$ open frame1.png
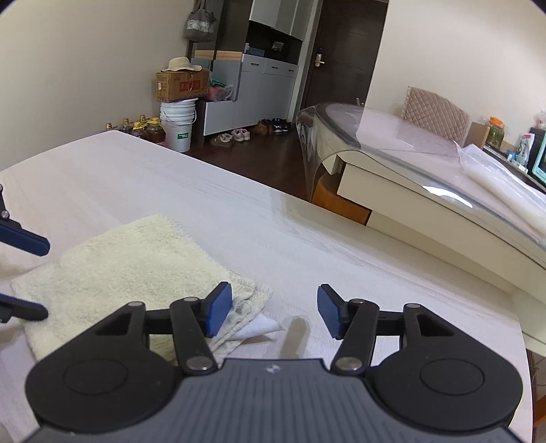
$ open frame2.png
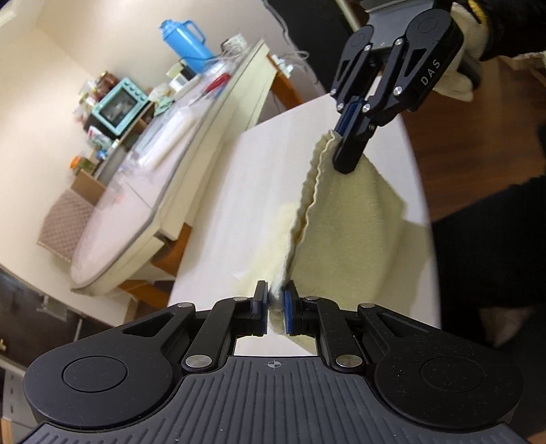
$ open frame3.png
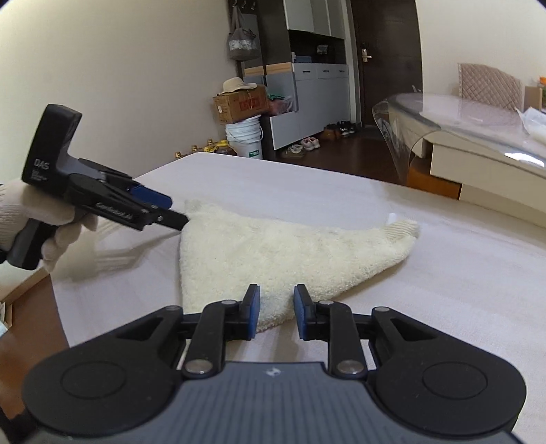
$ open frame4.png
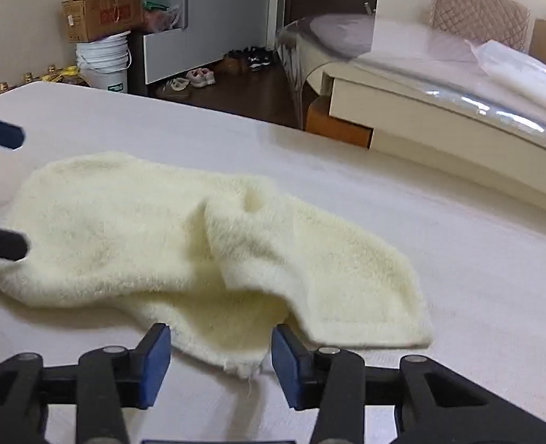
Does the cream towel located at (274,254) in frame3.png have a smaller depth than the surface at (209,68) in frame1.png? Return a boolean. true
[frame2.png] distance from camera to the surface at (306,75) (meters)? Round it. 1.16 meters
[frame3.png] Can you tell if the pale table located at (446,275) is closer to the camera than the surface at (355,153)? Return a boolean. true
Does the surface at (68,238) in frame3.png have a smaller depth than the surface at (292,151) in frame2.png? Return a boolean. true
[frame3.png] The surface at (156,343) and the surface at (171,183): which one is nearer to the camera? the surface at (156,343)
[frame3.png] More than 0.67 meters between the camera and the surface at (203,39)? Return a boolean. true
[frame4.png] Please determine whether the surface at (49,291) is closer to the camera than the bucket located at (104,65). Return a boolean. true
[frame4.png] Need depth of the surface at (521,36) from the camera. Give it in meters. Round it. 1.22 meters
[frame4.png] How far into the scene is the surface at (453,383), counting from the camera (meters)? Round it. 0.08 meters
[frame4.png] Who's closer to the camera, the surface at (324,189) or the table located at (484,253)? the table located at (484,253)
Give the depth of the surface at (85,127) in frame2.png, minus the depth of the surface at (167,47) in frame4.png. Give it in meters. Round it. -0.79 meters
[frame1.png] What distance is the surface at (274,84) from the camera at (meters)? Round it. 2.49 meters
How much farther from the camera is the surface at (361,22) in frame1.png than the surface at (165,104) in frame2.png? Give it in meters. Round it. 1.13 meters
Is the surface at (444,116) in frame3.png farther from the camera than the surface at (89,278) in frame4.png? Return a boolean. true
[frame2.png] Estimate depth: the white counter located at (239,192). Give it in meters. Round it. 0.41 meters
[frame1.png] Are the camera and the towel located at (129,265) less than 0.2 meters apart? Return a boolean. true
